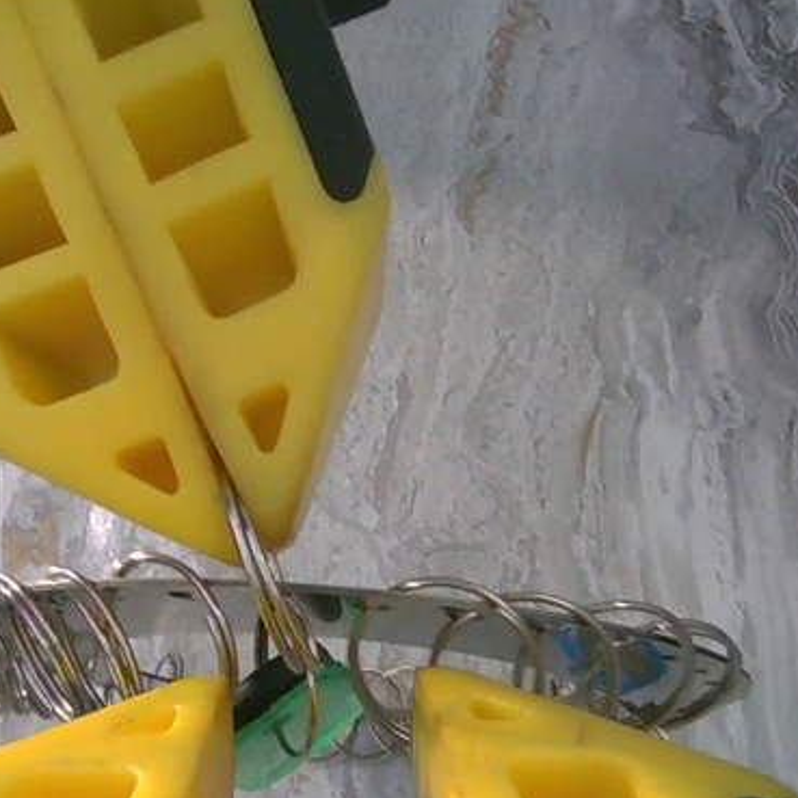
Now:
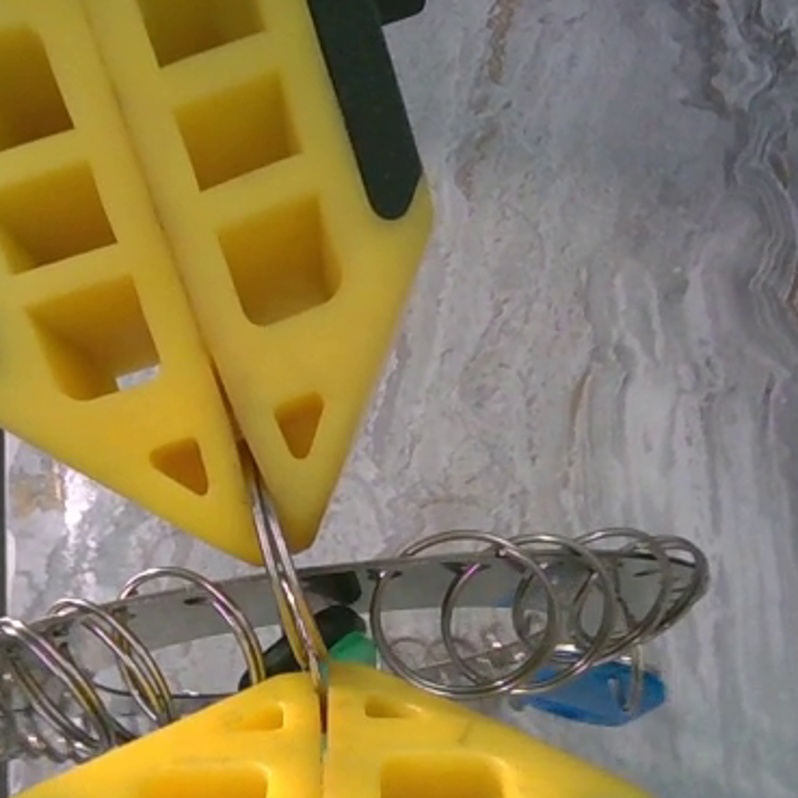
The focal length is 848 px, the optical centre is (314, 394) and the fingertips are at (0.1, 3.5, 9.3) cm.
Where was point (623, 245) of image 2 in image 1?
[632, 276]
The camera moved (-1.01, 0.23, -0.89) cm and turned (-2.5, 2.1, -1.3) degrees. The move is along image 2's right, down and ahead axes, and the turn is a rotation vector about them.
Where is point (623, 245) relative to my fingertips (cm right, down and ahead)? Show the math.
Same point in image 1: (632, 276)
Lens distortion: small
Corrected for the turn = (632, 276) rotated by (2.5, -2.1, 1.3) degrees = (602, 247)
Parallax in x = 602 - 623 = -21 px
Pixels from centre = 602 - 314 = 288 px
Depth = (focal length · move right - pixels from centre · move ahead) / parallax = (848 · (-1.01) - 288 · (-0.89)) / (-21) = (-856.48 - (-256.32)) / (-21) = -600.16 / (-21) = 28.6 cm
Right of the camera = (x - centre x) · depth / focal length = (623 - 314) · 28.6 / 848 = 10.4 cm
Down from the camera = (y - centre y) · depth / focal length = (245 - 394) · 28.6 / 848 = -5.0 cm
Offset = (right, down, depth) - fingertips = (10.4, -5.0, 28.6) - (0.1, 3.5, 9.3) = (10.3, -8.5, 19.3) cm
Is that point where the fingertips would close? no
